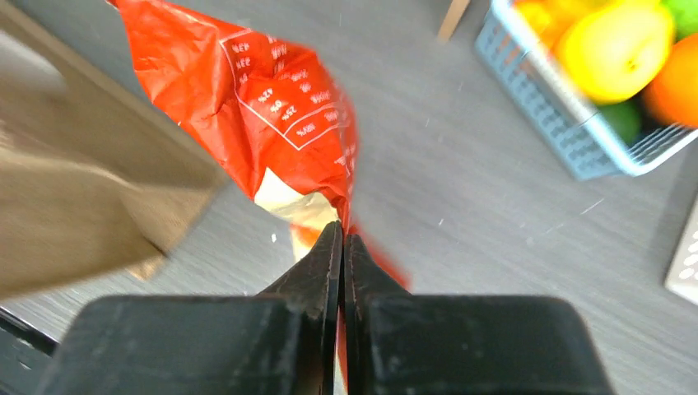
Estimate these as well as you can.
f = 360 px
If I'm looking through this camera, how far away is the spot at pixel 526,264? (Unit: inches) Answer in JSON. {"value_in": 14.6}
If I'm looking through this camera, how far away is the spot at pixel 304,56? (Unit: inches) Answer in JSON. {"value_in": 5.8}
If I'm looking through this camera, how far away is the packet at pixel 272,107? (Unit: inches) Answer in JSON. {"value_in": 5.3}
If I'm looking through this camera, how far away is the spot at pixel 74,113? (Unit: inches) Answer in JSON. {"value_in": 14.2}
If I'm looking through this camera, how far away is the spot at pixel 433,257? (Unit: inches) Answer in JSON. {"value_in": 14.5}
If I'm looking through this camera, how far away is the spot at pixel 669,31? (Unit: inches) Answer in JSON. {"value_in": 11.1}
